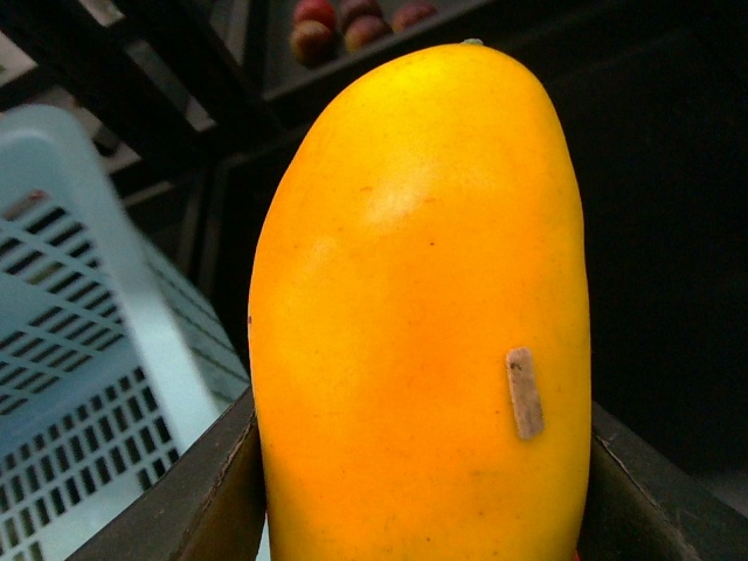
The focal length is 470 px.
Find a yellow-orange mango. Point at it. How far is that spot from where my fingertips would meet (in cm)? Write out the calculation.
Where the fingertips would meet: at (410, 390), depth ~ 10.0 cm
Yellow-orange mango: at (421, 303), depth ~ 6.4 cm
Forward = object depth - fingertip depth = 6.4 - 10.0 = -3.6 cm
Right of the fingertips ~ -0.1 cm
Down from the fingertips ~ -2.0 cm
Straight-line distance = sqrt(forward**2 + right**2 + down**2) = sqrt((-3.6)**2 + (-0.1)**2 + (-2.0)**2) = 4.1 cm
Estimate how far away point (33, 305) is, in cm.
29.6
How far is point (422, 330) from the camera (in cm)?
6.4
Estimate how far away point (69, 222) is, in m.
0.263
